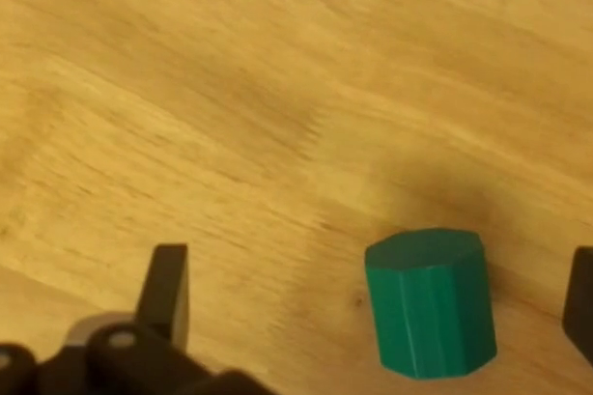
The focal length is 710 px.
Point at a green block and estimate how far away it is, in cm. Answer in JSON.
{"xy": [432, 305], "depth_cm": 21.7}
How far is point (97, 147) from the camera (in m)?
0.269
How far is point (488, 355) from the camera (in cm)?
22.6
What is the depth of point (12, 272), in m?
0.289
